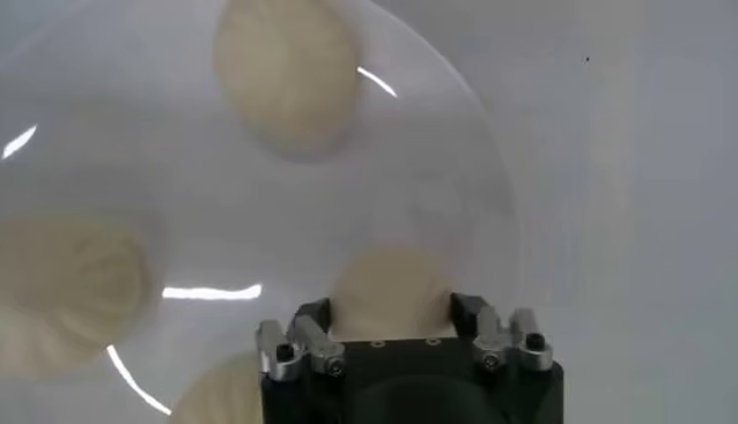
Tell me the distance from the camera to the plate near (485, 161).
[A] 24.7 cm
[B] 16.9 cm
A
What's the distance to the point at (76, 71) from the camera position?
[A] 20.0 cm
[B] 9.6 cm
A
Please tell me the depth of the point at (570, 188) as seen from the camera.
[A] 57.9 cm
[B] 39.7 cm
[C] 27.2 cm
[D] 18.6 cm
C
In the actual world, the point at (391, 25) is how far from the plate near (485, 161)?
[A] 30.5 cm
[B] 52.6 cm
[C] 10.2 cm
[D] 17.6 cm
C
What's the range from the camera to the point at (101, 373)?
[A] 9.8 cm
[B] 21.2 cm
B
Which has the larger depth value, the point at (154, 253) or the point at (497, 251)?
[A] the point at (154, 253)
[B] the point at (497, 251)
B
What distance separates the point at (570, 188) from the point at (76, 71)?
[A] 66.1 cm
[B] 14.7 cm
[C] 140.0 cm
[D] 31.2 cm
D
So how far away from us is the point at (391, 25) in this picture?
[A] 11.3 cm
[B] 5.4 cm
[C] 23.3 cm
C
